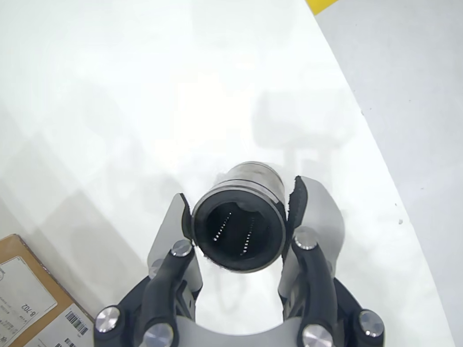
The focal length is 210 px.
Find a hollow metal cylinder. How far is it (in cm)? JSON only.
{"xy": [239, 220], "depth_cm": 12.0}
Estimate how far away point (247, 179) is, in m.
0.11
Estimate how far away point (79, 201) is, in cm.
20.6
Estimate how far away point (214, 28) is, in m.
0.14
